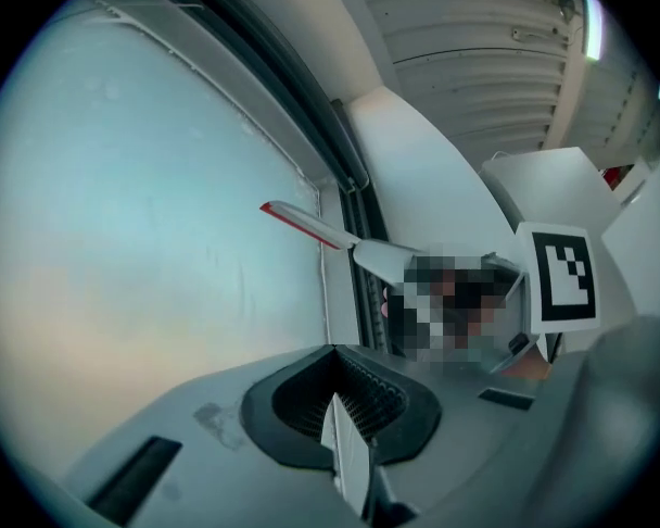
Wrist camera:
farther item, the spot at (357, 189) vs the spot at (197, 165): spot at (357, 189)
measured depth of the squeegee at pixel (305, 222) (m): 0.161
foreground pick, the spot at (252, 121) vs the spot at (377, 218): spot at (252, 121)
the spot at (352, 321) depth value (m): 0.234
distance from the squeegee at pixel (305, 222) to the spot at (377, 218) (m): 0.201
